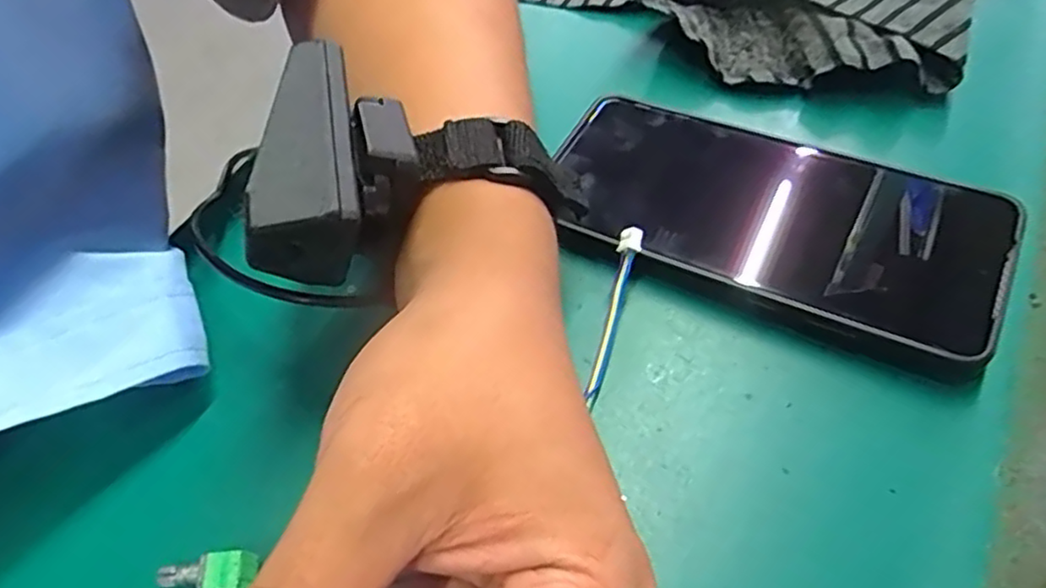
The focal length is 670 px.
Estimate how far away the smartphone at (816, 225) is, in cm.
24.8
